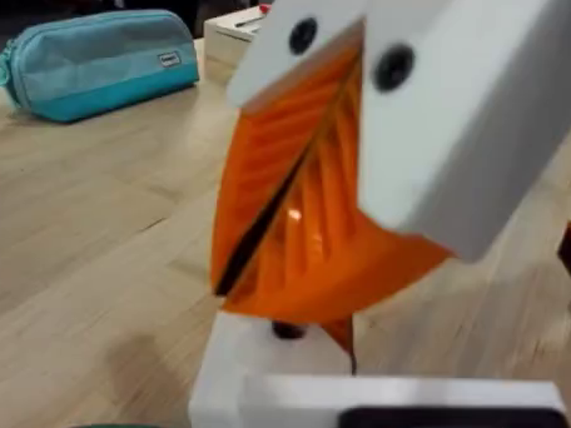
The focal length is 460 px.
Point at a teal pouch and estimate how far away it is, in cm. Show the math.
Pixel: (95, 63)
Opposite edges: (86, 17), (103, 111)
Size in the image = √((103 - 86)² + (111 - 17)²) = 96 px
Real size ≈ 10.3 cm
Depth = focal length × real size / size in the image = 460 × 10.3 / 96 = 49.4 cm
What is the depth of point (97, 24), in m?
0.510
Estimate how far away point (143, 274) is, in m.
0.359
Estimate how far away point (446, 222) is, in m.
0.105
